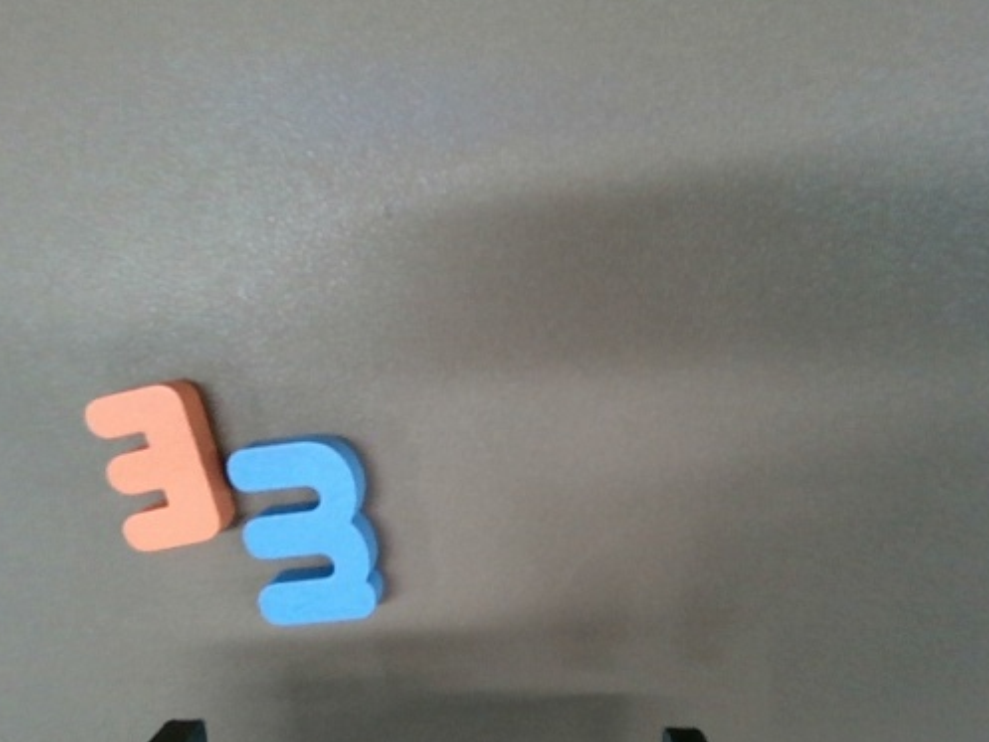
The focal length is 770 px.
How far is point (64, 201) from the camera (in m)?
0.14
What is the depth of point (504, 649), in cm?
16.0
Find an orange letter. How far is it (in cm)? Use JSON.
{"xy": [162, 464], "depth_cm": 14.9}
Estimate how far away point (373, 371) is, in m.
0.15
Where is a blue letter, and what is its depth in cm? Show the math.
Position in the image: (309, 536)
Opposite edges: (291, 441), (321, 623)
Size in pixels = sqrt((321 - 291)^2 + (623 - 441)^2) = 184 px
Actual size: about 3.7 cm
Depth = focal length * actual size / size in pixels = 770 * 3.7 / 184 = 15.5 cm
